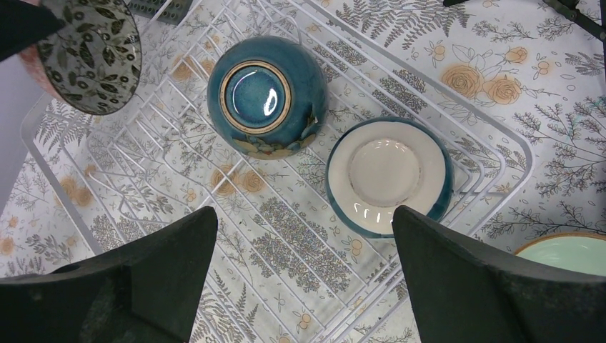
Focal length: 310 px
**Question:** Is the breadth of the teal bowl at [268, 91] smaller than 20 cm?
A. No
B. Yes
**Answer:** B.

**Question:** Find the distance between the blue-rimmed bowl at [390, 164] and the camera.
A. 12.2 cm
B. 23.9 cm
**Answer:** B.

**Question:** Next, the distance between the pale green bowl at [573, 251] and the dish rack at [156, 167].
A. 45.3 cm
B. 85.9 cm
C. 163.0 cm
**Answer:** A.

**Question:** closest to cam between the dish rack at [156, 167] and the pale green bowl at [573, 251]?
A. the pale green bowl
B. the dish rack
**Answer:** A.

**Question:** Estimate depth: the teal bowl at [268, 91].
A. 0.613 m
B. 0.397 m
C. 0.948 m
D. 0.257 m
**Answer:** D.

